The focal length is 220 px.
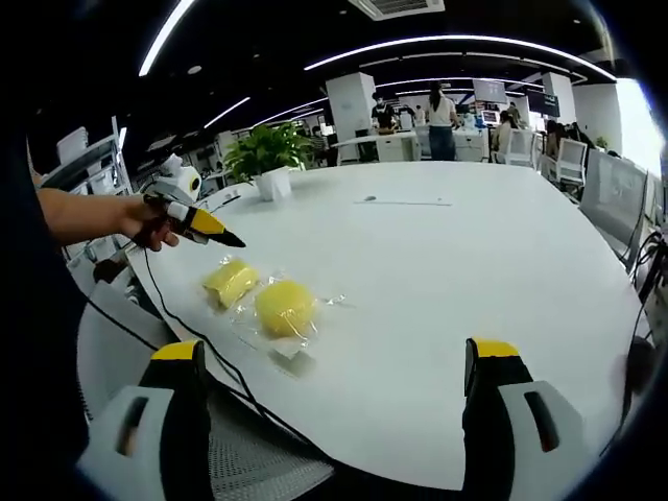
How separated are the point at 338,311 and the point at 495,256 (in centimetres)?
28.3

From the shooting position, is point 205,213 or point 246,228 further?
point 246,228

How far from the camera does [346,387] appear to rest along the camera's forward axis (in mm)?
197

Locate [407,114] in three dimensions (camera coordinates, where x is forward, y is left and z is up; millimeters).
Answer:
(4465, -1760, 3234)

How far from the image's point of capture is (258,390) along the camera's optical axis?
0.676ft

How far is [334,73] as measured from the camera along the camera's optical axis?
4.334 metres

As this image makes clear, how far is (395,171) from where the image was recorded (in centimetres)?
90.4

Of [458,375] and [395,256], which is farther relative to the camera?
[395,256]

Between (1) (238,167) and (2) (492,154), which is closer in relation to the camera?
(1) (238,167)

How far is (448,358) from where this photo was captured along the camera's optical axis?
0.639ft

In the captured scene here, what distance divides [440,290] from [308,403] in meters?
0.227

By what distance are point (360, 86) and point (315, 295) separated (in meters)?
5.980

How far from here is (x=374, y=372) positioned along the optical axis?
0.207 m

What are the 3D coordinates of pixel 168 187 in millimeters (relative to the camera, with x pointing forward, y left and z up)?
(266, 265, 94)

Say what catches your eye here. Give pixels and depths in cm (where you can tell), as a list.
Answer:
- flatter block [231,281]: 35.8 cm
- round block [284,307]: 26.7 cm
- black cable [197,333]
- potted plant [268,157]

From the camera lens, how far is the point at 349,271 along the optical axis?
0.372 metres

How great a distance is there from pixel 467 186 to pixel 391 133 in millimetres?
3507

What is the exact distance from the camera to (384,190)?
707mm
